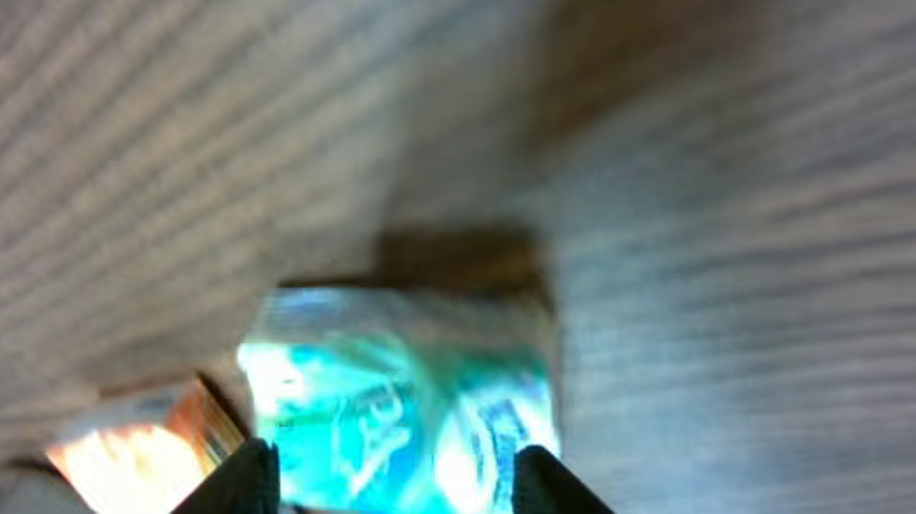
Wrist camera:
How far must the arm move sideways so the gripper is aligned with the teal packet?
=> 0.2 cm to the left
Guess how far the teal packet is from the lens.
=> 12.8 cm
